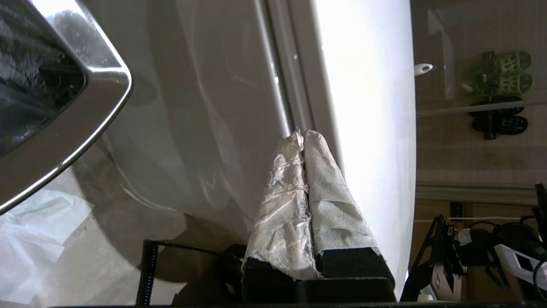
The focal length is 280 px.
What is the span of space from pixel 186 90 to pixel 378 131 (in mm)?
221

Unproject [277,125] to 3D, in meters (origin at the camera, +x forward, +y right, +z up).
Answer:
(0.235, 0.002, 0.029)

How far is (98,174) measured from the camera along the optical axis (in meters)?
0.497

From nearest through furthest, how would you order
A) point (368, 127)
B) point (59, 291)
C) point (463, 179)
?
point (368, 127)
point (59, 291)
point (463, 179)

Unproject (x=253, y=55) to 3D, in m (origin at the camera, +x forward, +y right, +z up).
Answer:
(0.218, -0.018, 0.083)

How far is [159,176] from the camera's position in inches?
19.02

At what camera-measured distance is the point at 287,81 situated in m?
0.217

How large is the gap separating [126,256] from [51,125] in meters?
0.400

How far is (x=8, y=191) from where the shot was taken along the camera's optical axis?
0.181 m

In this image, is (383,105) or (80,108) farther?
(383,105)

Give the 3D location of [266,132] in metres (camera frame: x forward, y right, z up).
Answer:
(0.247, -0.008, 0.024)

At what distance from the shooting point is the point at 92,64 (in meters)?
0.233

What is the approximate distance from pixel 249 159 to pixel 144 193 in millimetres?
355

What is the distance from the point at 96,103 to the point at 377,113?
10.99 inches

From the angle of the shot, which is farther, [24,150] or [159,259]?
[159,259]

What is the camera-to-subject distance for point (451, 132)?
62.12 inches

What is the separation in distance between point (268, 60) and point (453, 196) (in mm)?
1350

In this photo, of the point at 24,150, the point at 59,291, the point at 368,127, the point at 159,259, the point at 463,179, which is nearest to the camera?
the point at 24,150

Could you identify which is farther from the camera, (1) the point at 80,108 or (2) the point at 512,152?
(2) the point at 512,152

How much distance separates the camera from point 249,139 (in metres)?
0.270

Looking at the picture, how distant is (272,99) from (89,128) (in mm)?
150

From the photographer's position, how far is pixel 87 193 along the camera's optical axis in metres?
0.482

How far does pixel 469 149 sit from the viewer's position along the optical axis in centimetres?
153.8
